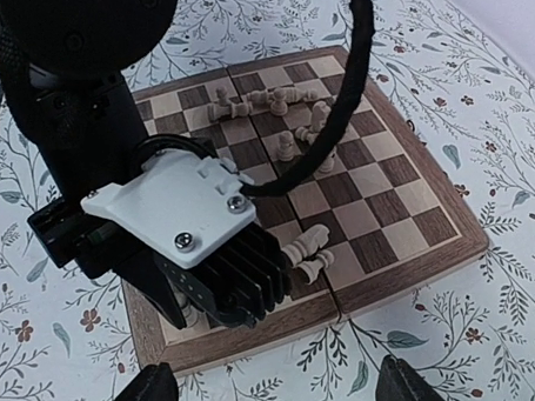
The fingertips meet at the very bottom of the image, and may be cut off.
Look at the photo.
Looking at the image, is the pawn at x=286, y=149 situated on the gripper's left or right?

Right

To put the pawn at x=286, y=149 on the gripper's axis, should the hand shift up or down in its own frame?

Down

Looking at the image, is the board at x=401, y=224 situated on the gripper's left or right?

Right

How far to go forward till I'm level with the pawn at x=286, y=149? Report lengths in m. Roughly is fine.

0.26 m

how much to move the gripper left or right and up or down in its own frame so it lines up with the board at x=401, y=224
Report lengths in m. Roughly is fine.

Right: 0.11 m / down: 0.08 m

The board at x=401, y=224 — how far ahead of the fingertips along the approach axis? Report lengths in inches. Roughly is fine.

8 in

